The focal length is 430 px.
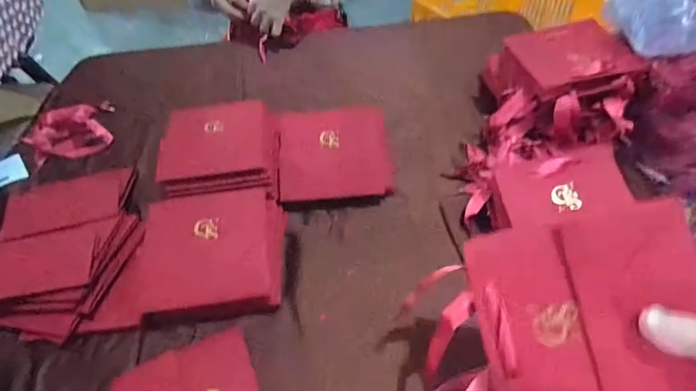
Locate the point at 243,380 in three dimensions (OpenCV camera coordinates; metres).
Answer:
(-0.108, 0.191, 0.445)

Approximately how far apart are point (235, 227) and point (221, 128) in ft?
0.57

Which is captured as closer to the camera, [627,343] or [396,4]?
[627,343]

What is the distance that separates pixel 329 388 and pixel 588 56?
1.742ft

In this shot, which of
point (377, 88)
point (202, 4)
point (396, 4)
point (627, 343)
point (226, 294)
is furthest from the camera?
point (396, 4)

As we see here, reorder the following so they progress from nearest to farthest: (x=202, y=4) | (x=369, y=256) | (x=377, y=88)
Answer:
(x=369, y=256) < (x=377, y=88) < (x=202, y=4)

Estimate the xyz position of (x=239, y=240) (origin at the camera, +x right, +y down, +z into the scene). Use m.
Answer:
(-0.126, 0.053, 0.497)

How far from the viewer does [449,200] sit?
0.60 m

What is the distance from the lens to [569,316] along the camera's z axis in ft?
0.98

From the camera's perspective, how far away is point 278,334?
479mm

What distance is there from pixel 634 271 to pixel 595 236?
0.03m

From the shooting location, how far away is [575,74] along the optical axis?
1.793ft

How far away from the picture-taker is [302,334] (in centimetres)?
48.0

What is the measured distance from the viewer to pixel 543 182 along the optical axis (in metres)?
0.51

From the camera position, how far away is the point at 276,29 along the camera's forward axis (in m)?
0.86

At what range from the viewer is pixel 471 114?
2.422 feet

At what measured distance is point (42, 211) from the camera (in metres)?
0.59

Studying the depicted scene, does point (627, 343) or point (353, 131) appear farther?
point (353, 131)

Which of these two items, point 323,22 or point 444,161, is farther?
point 323,22

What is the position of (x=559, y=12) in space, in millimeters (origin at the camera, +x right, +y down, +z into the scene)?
(670, -580, 1360)

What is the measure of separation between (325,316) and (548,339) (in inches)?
10.02

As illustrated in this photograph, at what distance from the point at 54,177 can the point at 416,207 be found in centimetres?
55.8

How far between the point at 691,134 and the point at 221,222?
616 millimetres
